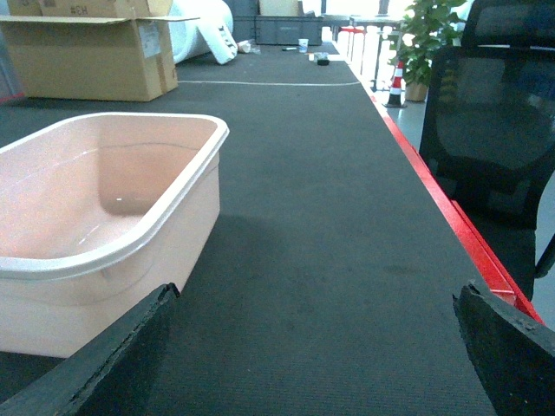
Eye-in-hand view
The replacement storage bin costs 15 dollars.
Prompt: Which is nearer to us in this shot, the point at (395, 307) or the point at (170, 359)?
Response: The point at (170, 359) is nearer.

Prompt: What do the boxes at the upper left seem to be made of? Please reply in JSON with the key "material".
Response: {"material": "cardboard"}

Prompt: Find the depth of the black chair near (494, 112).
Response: Around 115.6 centimeters.

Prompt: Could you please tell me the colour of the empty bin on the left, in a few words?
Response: Pale pink

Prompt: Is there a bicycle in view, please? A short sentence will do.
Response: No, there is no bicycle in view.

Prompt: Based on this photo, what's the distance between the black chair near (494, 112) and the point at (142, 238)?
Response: Best guess: 127.1 centimeters.

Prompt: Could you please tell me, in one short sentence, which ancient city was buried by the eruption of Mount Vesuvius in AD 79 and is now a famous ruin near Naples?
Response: The city was Pompeii.

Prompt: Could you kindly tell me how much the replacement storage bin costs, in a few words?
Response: 15 dollars

